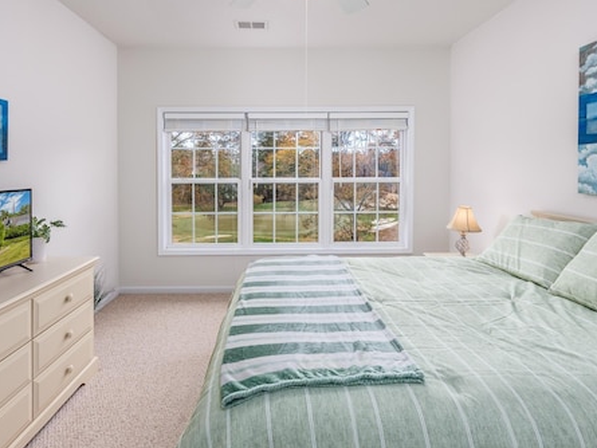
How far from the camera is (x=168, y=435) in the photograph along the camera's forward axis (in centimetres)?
227

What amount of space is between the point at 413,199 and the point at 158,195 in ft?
8.83

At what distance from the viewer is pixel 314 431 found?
3.65 ft

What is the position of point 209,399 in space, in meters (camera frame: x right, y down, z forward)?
(-0.24, 0.49, 1.26)

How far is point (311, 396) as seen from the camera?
1.20 meters

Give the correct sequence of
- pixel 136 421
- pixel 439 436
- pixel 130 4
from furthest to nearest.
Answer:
pixel 130 4, pixel 136 421, pixel 439 436

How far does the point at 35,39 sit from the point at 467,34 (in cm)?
361

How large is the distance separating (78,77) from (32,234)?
165cm

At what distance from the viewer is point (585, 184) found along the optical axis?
2.70 metres

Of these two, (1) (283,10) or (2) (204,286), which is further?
(2) (204,286)

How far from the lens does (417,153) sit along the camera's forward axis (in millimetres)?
4723

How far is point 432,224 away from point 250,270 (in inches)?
105

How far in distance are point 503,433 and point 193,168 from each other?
428 cm

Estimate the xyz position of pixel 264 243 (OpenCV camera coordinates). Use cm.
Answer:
(-36, 21, 495)

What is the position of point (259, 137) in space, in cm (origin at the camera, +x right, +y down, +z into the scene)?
(-41, -93, 485)

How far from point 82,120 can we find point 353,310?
3.12m

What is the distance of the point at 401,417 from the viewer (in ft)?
3.71

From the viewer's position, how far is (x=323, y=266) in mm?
2819

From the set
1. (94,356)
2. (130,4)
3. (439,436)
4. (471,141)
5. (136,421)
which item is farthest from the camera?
(471,141)

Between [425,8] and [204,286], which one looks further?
[204,286]

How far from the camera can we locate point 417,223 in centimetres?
479

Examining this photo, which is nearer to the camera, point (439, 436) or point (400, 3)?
point (439, 436)

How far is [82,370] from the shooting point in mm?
2757
